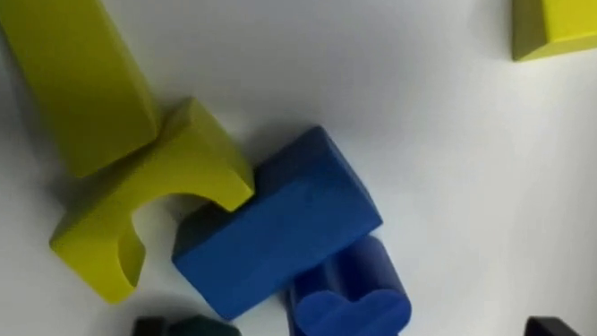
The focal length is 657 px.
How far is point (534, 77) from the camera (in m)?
0.208
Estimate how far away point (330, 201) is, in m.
0.186
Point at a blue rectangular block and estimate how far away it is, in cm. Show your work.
Pixel: (279, 225)
Edges: (191, 284), (353, 171)
Apparent span = √((353 − 191)² + (284 − 171)²) = 198 px
Actual span ≈ 5.7 cm
Depth = focal length × actual span / apparent span = 657 × 5.7 / 198 = 18.9 cm
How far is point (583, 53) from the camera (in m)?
0.204
